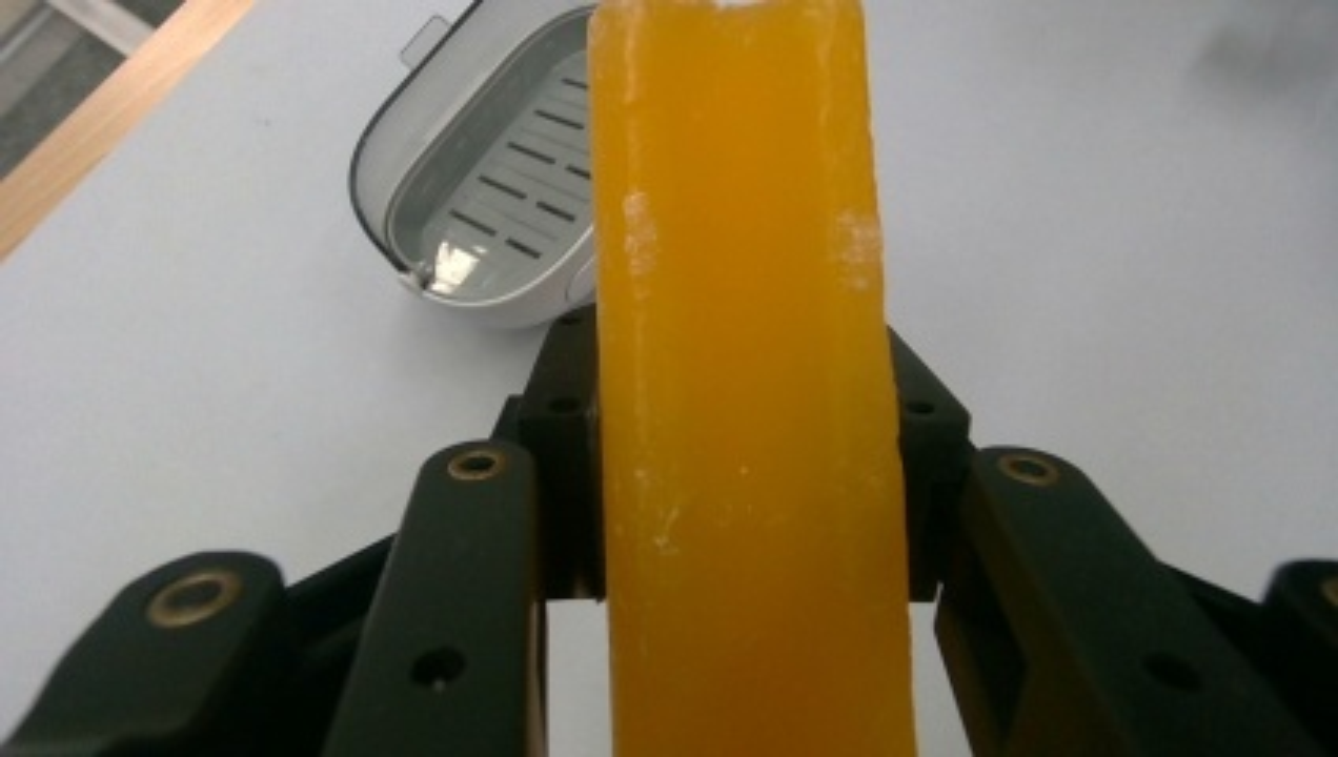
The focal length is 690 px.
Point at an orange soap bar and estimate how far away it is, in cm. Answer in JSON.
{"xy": [743, 392], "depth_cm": 7.6}
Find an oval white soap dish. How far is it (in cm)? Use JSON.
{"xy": [474, 203], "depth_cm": 23.9}
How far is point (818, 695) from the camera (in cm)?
7.3
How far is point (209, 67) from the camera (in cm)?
31.3
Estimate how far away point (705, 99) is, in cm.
7.9
